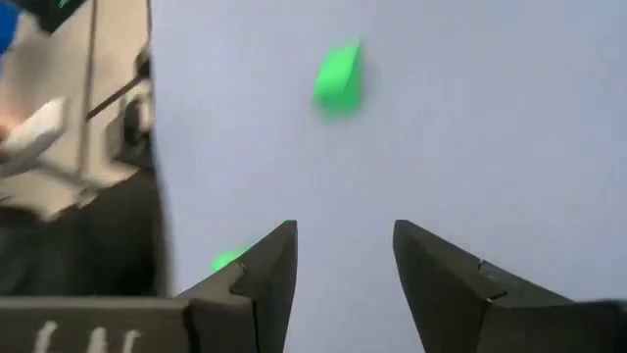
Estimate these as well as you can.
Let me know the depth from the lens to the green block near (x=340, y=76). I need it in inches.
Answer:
9.7 inches
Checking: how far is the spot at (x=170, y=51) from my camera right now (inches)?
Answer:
16.1 inches
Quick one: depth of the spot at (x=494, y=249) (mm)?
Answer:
181 millimeters
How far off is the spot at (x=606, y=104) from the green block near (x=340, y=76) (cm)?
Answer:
16.4 centimeters
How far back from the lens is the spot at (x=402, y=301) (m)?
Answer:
0.197 meters
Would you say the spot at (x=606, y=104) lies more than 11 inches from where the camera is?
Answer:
No
